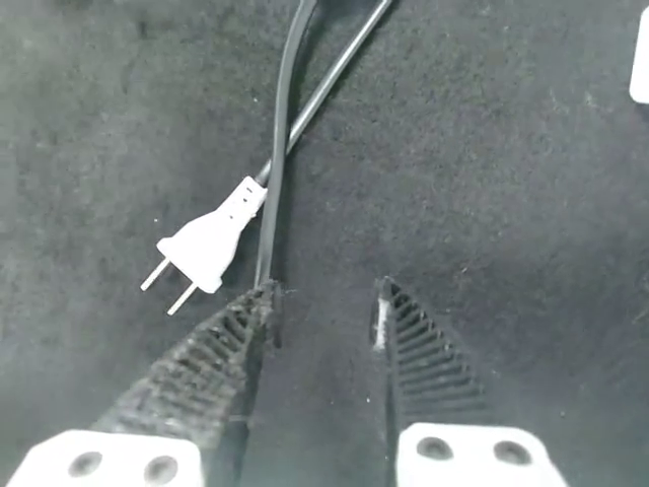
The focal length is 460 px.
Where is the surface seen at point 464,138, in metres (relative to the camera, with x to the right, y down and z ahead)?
(0.047, -0.031, 0.148)

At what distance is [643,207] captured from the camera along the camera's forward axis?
14.3 cm

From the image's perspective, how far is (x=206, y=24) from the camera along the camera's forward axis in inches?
6.10

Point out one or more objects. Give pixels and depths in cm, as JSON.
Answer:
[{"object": "plug", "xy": [208, 247], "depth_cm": 15.1}]

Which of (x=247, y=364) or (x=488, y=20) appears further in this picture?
(x=488, y=20)

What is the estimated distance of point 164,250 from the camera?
0.495ft

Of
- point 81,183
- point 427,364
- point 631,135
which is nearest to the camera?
point 427,364

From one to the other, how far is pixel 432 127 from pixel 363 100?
0.079 feet

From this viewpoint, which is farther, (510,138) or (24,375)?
(24,375)

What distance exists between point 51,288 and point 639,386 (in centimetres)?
20.3

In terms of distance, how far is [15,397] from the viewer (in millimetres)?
174

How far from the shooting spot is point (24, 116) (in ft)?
0.541

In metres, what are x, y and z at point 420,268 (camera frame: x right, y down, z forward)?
(0.034, 0.011, 0.153)

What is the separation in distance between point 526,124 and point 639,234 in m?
0.049

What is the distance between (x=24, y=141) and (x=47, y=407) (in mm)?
98

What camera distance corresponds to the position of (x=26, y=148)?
16.6 cm

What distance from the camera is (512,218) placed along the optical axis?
0.486ft

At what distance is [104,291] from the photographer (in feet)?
0.545
